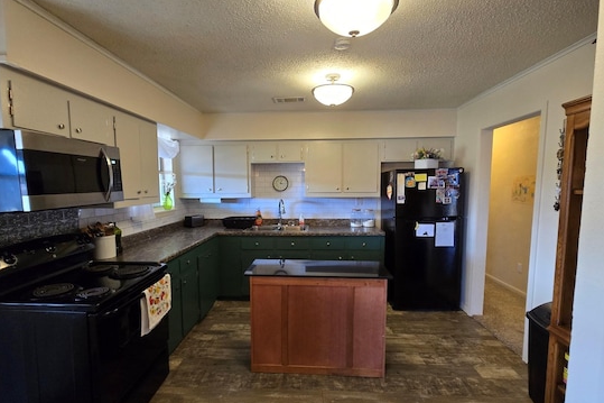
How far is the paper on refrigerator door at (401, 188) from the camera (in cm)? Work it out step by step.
Edges: (400, 172), (400, 204)
Real size ≈ 35.6 cm
Size in the image = 204 - 172 = 32 px
Focal length ≈ 310 px
Depth = focal length * real size / size in the image = 310 * 35.6 / 32 = 344.9 cm
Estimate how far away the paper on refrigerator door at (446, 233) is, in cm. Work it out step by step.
Edges: (444, 221), (444, 247)
Real size ≈ 29.6 cm
Size in the image = 247 - 221 = 26 px
Depth = focal length * real size / size in the image = 310 * 29.6 / 26 = 352.9 cm
